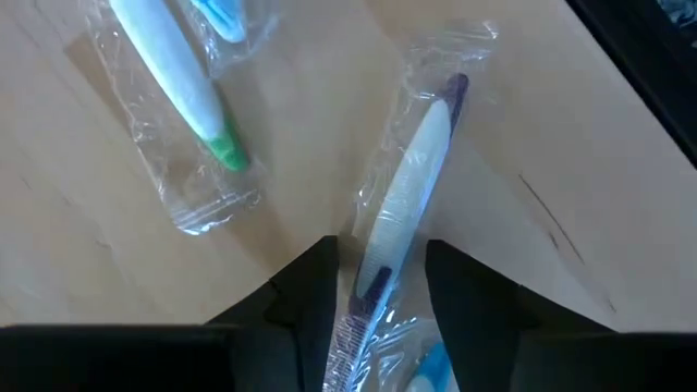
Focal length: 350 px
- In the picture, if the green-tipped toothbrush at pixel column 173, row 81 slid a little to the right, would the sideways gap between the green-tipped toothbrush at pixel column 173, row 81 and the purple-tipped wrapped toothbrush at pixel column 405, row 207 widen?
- No
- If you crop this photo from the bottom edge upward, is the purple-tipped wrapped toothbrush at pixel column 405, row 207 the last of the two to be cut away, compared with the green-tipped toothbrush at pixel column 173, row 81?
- No
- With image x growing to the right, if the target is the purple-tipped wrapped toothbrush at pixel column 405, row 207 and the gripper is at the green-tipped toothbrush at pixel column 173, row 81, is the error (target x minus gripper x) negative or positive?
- Positive
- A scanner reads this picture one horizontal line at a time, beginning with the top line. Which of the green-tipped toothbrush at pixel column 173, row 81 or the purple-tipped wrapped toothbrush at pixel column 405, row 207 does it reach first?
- The green-tipped toothbrush
